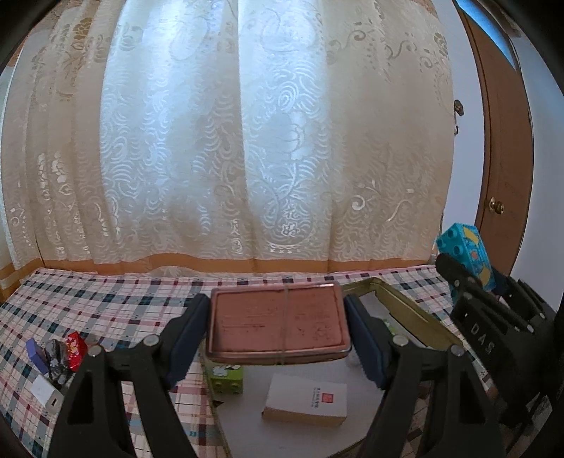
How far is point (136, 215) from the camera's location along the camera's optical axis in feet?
1.123

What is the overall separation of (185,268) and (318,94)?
0.402m

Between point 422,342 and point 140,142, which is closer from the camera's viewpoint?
point 422,342

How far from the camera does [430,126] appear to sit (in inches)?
12.33

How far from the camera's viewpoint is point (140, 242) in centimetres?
36.7

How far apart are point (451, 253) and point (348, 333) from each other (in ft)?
0.410

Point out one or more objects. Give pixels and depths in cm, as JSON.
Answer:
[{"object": "pink tin", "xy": [279, 324], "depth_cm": 10.4}, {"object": "gold-rimmed tray", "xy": [405, 310], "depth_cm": 27.5}]

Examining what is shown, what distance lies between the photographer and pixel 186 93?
0.898ft

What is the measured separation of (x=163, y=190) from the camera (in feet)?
1.158

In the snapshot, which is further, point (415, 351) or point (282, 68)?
point (282, 68)

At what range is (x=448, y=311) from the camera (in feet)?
0.999

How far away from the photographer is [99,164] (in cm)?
26.7

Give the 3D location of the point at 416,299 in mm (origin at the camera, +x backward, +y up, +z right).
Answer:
(-350, -115, 279)

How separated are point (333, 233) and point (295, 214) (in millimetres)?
96

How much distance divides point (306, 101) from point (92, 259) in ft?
1.725

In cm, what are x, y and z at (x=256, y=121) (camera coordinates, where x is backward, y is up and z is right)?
(-30.6, 19.1, -3.1)

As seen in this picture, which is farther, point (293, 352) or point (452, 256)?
point (452, 256)

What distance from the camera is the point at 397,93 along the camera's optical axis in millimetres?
286
